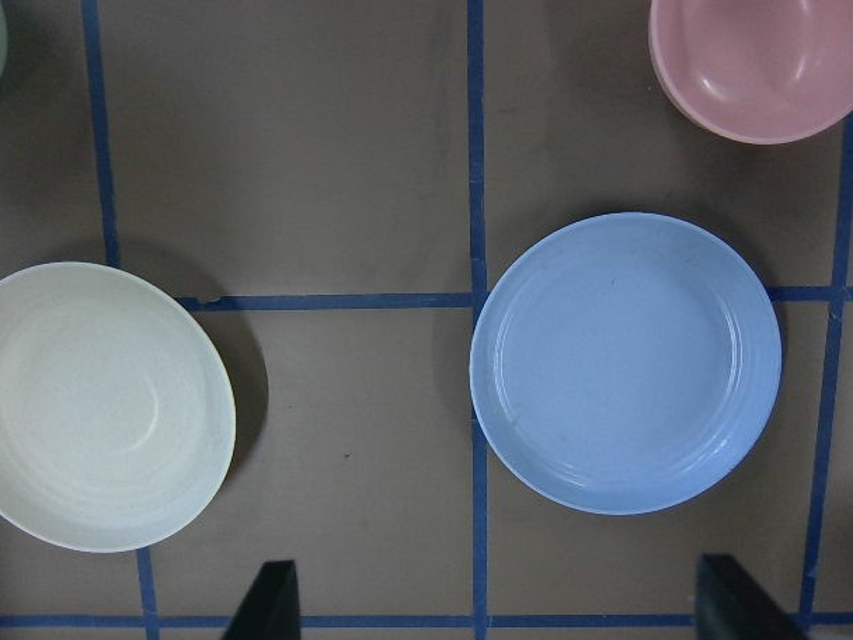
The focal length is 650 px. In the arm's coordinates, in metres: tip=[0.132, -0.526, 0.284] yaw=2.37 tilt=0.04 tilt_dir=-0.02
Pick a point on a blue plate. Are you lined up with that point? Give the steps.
Blue plate: pixel (625, 362)
Spot straight below the gripper: (477, 375)
Gap right in the picture ≈ 0.102 m
Gap up in the picture ≈ 0.004 m
Picture right, in the arm's axes = (cos(yaw), sin(yaw)) = (cos(2.37), sin(2.37)) = (-0.717, 0.697)
Picture up, in the arm's axes = (-sin(yaw), cos(yaw)) = (-0.697, -0.717)
Move = gap right × picture right + gap up × picture up = 0.102 × (-0.717, 0.697) + 0.004 × (-0.697, -0.717) = (-0.076, 0.068) m
Goal = tip + move = (0.132, -0.526) + (-0.076, 0.068) = (0.056, -0.458) m
Length of the move = √((-0.076)² + 0.068²) = 0.102 m
Lined up (within 0.02 m)? 0.102 ≥ 0.02, so no
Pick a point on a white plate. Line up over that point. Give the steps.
White plate: pixel (98, 407)
Spot straight below the gripper: (477, 375)
Gap right in the picture ≈ -0.265 m
Gap up in the picture ≈ -0.023 m
Picture right, in the arm's axes = (cos(yaw), sin(yaw)) = (cos(2.37), sin(2.37)) = (-0.717, 0.697)
Picture up, in the arm's axes = (-sin(yaw), cos(yaw)) = (-0.697, -0.717)
Move = gap right × picture right + gap up × picture up = -0.265 × (-0.717, 0.697) + (-0.023) × (-0.697, -0.717) = (0.206, -0.168) m
Goal = tip + move = (0.132, -0.526) + (0.206, -0.168) = (0.338, -0.694) m
Length of the move = √(0.206² + (-0.168)²) = 0.266 m
Lined up before the move (within 0.02 m)? 0.266 ≥ 0.02, so no
